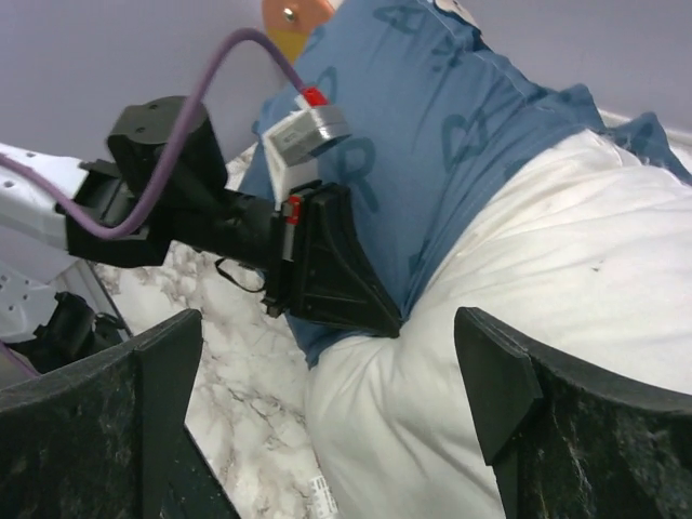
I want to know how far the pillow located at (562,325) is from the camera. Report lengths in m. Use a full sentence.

The camera sees the pillow located at (562,325) at a depth of 0.19 meters.

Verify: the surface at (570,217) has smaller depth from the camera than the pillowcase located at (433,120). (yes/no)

yes

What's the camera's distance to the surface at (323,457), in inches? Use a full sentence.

Relative to the camera, the surface at (323,457) sits at a depth of 12 inches.

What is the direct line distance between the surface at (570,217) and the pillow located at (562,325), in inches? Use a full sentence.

The distance separating the surface at (570,217) and the pillow located at (562,325) is roughly 3 inches.

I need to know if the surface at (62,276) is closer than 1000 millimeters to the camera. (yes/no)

yes

